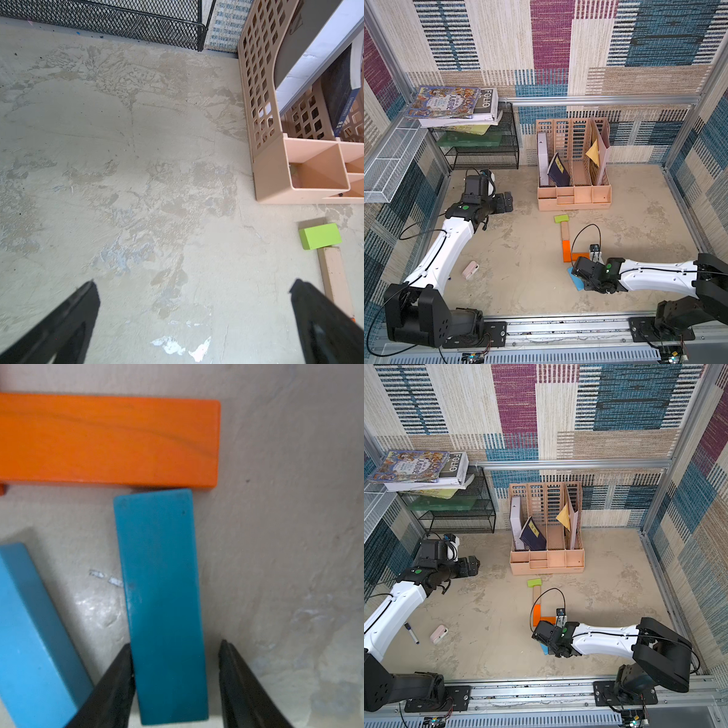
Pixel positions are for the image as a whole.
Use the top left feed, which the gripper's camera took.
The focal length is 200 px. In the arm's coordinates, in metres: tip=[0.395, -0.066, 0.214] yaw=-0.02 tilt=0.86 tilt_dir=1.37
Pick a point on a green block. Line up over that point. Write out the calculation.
Green block: pixel (320, 236)
Spot straight below the gripper: (172, 273)
Offset right in the picture ≈ 0.223 m
Offset up in the picture ≈ 0.049 m
Picture right, in the arm's axes = (cos(yaw), sin(yaw)) = (cos(-0.02), sin(-0.02)) = (1.000, -0.020)
Picture up, in the arm's axes = (-sin(yaw), cos(yaw)) = (0.020, 1.000)
Move = offset right × picture right + offset up × picture up = 0.223 × (1.000, -0.020) + 0.049 × (0.020, 1.000) = (0.224, 0.045) m
Goal = tip + move = (0.395, -0.066) + (0.224, 0.045) = (0.619, -0.021) m
Distance to move = √(0.224² + 0.045²) = 0.228 m
Lined up already (within 0.02 m)? 0.228 ≥ 0.02, so no
